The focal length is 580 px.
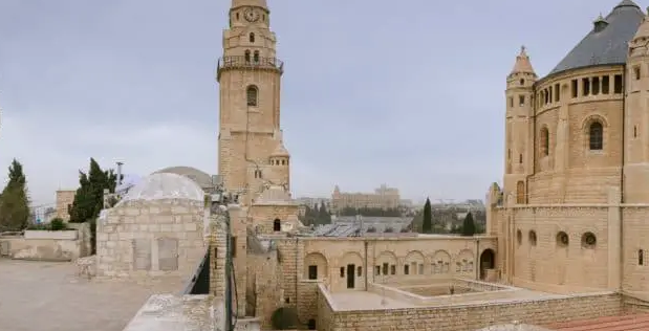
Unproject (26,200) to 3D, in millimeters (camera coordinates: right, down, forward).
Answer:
(-20401, 2466, 40192)

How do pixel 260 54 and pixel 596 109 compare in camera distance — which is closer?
pixel 596 109

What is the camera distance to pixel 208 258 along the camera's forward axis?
9.04 metres

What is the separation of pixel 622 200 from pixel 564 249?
3350 millimetres

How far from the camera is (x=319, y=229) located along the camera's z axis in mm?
44751

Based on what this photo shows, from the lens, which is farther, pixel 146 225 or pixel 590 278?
pixel 590 278

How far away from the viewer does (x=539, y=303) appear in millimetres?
21724

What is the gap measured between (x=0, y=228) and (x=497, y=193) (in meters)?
29.7

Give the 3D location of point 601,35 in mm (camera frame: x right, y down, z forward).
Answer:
(13950, -6536, 29371)

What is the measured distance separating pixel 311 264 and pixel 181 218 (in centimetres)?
1811

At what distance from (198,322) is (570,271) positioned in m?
25.6

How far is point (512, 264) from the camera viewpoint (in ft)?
97.4

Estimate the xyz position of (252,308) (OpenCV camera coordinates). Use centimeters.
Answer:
(-263, 522, 2084)

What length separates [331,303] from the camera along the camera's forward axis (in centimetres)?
2177

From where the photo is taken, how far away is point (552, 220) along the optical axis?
27.4 meters

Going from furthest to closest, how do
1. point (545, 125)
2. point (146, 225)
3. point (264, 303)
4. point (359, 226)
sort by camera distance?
point (359, 226) → point (545, 125) → point (264, 303) → point (146, 225)

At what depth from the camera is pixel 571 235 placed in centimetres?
2633

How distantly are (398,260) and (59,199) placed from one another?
23732mm

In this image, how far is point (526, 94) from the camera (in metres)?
31.1

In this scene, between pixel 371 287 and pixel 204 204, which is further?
pixel 371 287

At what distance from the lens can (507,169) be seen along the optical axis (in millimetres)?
31461

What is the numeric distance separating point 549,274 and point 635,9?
14.9 metres

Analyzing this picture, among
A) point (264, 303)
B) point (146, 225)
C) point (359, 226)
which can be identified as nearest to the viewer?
point (146, 225)
